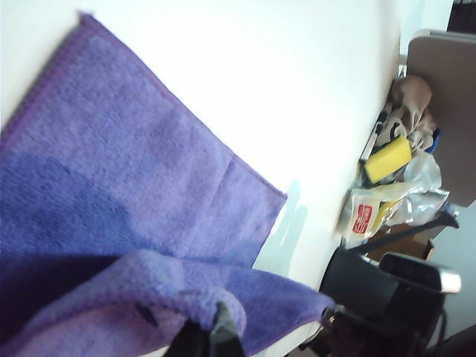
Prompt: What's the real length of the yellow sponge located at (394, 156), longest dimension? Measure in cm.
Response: Around 10.9 cm, longest side.

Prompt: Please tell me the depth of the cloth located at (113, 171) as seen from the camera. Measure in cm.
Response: About 16.7 cm from the camera.

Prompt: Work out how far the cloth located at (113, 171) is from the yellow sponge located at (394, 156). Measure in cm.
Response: roughly 72.2 cm

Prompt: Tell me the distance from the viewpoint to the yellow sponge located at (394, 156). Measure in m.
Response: Somewhere near 0.764 m.

